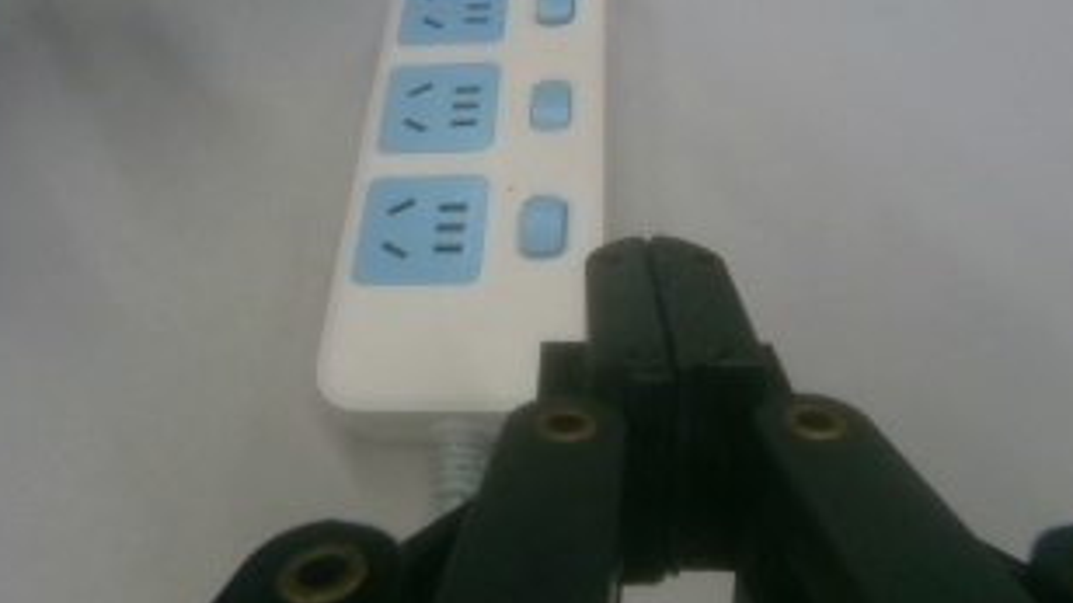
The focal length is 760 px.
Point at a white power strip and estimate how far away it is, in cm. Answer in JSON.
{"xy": [472, 238], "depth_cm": 20.1}
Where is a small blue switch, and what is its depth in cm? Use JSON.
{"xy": [541, 210], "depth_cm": 20.2}
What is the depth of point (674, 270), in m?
0.11
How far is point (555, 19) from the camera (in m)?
0.24
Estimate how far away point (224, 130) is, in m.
0.26
